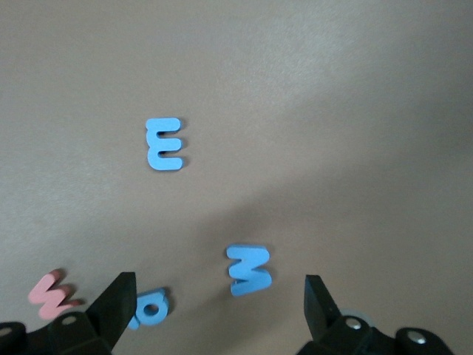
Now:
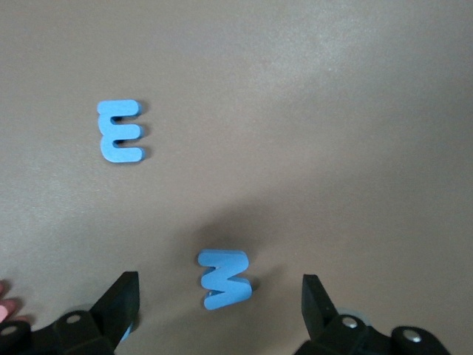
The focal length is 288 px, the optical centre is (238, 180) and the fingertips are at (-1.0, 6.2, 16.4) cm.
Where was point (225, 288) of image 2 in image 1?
[249, 277]
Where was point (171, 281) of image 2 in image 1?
[203, 271]
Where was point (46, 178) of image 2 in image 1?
[98, 182]
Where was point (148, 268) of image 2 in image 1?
[183, 260]
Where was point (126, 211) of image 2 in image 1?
[165, 211]
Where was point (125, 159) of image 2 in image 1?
[167, 167]
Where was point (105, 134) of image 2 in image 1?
[151, 146]
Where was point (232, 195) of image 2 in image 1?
[255, 198]
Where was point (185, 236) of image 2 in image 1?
[216, 232]
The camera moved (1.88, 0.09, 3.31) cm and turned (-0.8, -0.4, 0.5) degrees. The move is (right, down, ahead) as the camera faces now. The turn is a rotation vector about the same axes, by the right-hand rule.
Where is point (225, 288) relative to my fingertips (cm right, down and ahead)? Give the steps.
Match in image 1: (249, 277)
Lens distortion: small
With the camera's turn undone = (249, 277) rotated by (0.8, 0.4, -0.5) degrees = (252, 272)
Disparity in x = 252 - 225 = 27 px
Pixels from centre = 252 - 238 = 14 px
Depth = (focal length * move right - pixels from centre * move ahead) / disparity = (288 * 1.88 - 14 * 3.31) / 27 = (541.44 - 46.34) / 27 = 495.1 / 27 = 18.3 cm
Right of the camera = (x - centre x) * depth / focal length = (225 - 238) * 18.3 / 288 = -0.8 cm
Down from the camera = (y - centre y) * depth / focal length = (288 - 180) * 18.3 / 288 = 6.9 cm
Offset = (right, down, depth) - fingertips = (-0.8, 6.9, 18.3) - (-1.0, 6.2, 16.4) = (0.2, 0.7, 1.9) cm
Would closing now pinch that exact spot? no
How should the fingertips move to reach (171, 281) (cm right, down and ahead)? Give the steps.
Match in image 1: (203, 271)
Lens distortion: small
With the camera's turn undone = (203, 271) rotated by (0.8, 0.4, -0.5) degrees = (206, 267)
Disparity in x = 206 - 171 = 35 px
Pixels from centre = 206 - 238 = -32 px
Depth = (focal length * move right - pixels from centre * move ahead) / disparity = (288 * 1.88 - (-32) * 3.31) / 35 = (541.44 - (-105.92)) / 35 = 647.36 / 35 = 18.5 cm
Right of the camera = (x - centre x) * depth / focal length = (171 - 238) * 18.5 / 288 = -4.3 cm
Down from the camera = (y - centre y) * depth / focal length = (281 - 180) * 18.5 / 288 = 6.5 cm
Offset = (right, down, depth) - fingertips = (-4.3, 6.5, 18.5) - (-1.0, 6.2, 16.4) = (-3.3, 0.3, 2.1) cm
Would closing now pinch that exact spot? no
